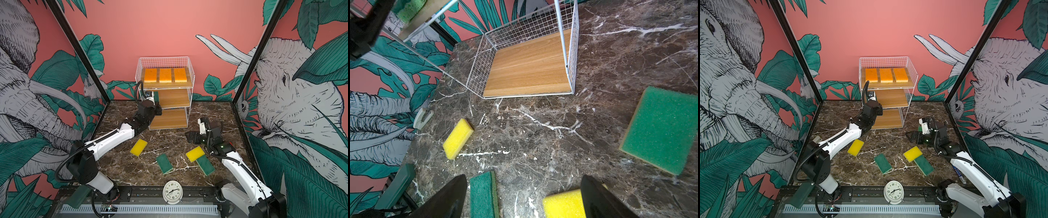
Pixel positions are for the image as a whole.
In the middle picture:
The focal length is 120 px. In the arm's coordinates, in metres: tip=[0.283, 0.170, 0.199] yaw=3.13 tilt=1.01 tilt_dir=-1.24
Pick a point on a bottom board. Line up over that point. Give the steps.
Bottom board: pixel (529, 66)
Spot straight below the gripper: (565, 178)
Offset right in the picture ≈ -0.057 m
Offset up in the picture ≈ 0.286 m
Picture right, in the arm's axes = (cos(yaw), sin(yaw)) = (cos(3.13), sin(3.13)) = (-1.000, 0.012)
Picture up, in the arm's axes = (-sin(yaw), cos(yaw)) = (-0.012, -1.000)
Move = offset right · picture right + offset up · picture up = -0.057 · (-1.000, 0.012) + 0.286 · (-0.012, -1.000) = (0.054, -0.287) m
Goal = tip + move = (0.283, 0.170) + (0.054, -0.287) = (0.337, -0.117) m
Distance to move = √(0.054² + (-0.287)²) = 0.292 m
Lined up to begin with (within 0.02 m)? 0.292 ≥ 0.02, so no
